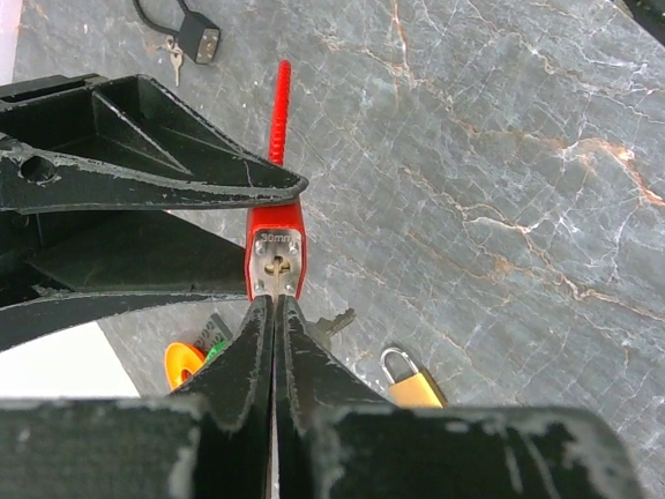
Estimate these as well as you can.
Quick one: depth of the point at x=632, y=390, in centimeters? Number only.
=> 30.3
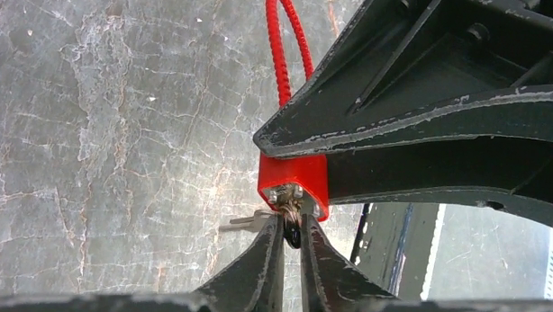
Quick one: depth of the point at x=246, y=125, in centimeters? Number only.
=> 31.2
